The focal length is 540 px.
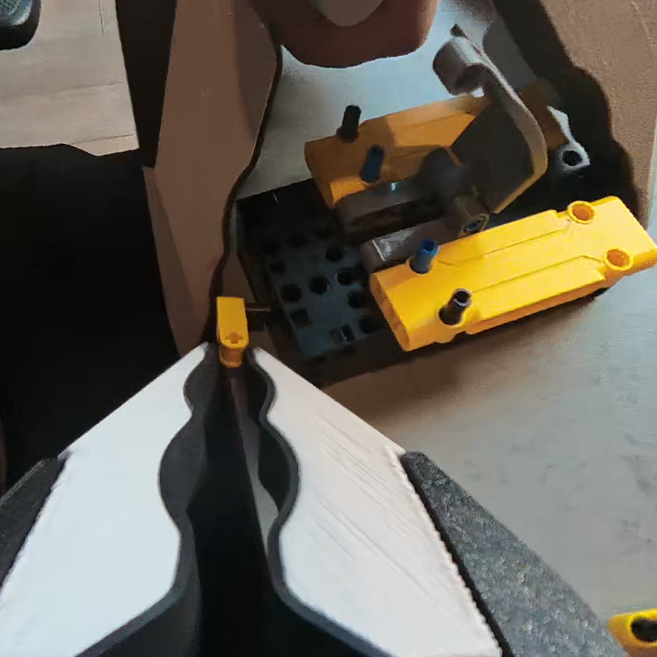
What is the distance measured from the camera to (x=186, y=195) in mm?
141

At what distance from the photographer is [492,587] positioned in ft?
0.240

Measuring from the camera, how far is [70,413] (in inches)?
9.96

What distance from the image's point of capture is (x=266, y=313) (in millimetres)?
163

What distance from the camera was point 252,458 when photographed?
0.483 ft

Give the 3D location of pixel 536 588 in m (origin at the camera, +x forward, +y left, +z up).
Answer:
(0.074, -0.027, -0.036)

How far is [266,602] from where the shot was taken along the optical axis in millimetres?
134

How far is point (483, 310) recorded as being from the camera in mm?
147

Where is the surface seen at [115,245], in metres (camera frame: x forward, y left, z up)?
(0.301, 0.123, 0.046)

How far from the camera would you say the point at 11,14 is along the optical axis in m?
0.279

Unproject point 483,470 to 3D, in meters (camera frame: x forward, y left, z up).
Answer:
(0.159, -0.042, -0.042)

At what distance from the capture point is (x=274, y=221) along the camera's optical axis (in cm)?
16.8
